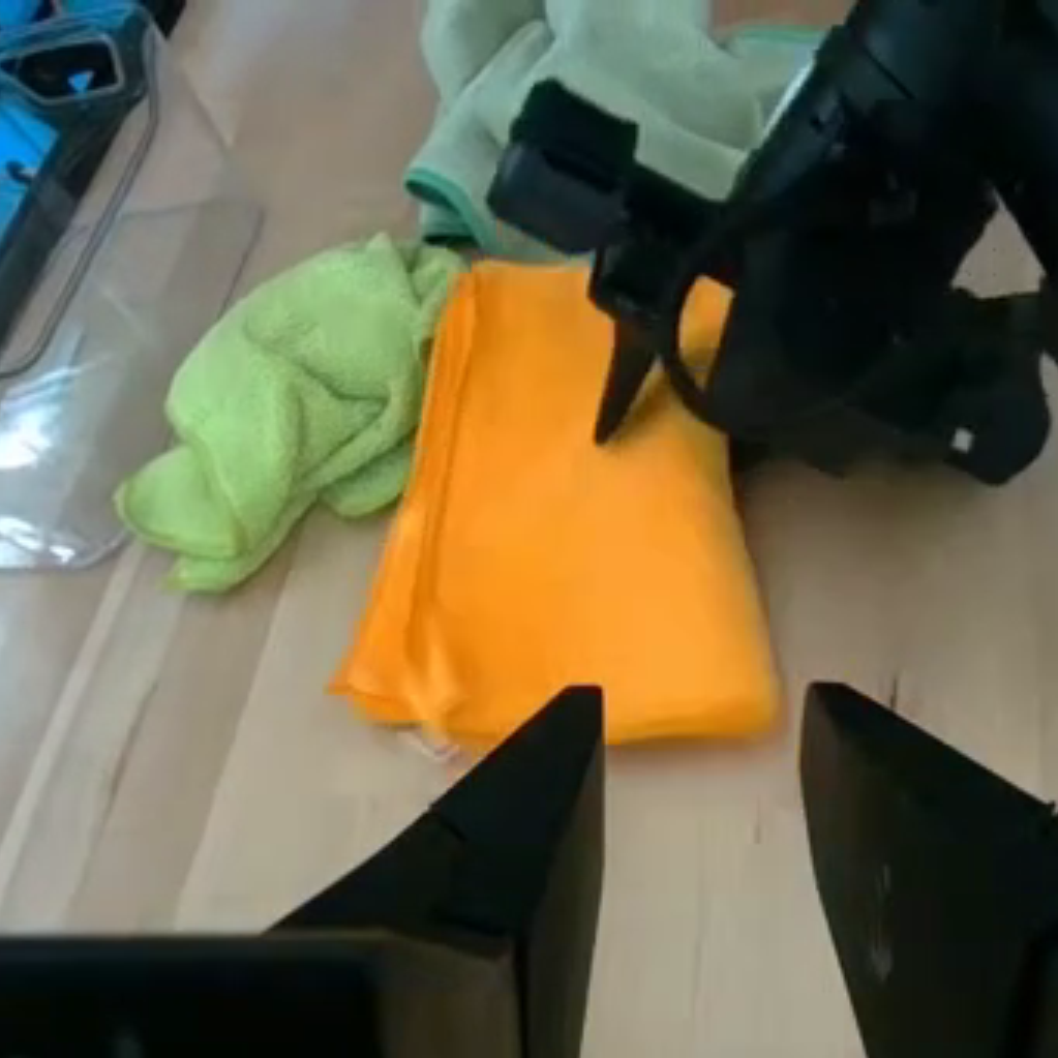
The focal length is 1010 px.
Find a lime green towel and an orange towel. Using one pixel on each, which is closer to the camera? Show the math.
Lime green towel: pixel (296, 392), depth: about 40.4 cm
Orange towel: pixel (566, 578), depth: about 35.0 cm
Compare the depths: 35.0 < 40.4
Closer: orange towel
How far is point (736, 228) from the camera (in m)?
0.275
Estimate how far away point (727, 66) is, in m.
0.403
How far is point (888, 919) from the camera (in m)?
0.082
